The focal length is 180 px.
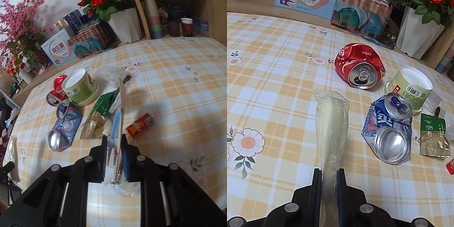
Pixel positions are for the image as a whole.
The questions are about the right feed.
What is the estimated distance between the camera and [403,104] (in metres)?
0.291

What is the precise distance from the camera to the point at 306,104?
261mm

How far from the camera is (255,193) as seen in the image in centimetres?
15.3

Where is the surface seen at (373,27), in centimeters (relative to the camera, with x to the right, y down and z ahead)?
(12.5, -31.7, 60.1)

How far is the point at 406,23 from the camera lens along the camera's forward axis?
1.974ft

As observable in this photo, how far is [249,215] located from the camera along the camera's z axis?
136mm

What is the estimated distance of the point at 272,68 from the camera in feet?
0.965

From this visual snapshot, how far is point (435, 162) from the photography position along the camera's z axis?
0.888ft

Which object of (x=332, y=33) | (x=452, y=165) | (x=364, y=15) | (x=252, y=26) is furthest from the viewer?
(x=364, y=15)

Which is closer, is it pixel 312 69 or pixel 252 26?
pixel 312 69

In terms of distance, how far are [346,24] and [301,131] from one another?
21.18 inches

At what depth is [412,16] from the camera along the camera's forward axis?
0.559 metres

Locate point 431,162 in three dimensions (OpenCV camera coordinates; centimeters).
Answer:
(15.5, 7.8, 26.8)

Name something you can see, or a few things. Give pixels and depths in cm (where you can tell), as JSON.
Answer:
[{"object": "green tub", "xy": [412, 86], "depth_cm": 29.4}, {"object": "flattened blue can", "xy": [390, 131], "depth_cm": 24.5}, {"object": "long clear plastic sleeve", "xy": [331, 131]}, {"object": "crushed red can", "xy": [360, 68], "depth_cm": 30.2}]

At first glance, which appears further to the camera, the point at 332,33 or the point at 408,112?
the point at 332,33

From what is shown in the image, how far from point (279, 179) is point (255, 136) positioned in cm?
6.2

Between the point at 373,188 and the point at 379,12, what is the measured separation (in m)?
0.583

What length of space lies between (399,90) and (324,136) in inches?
8.68
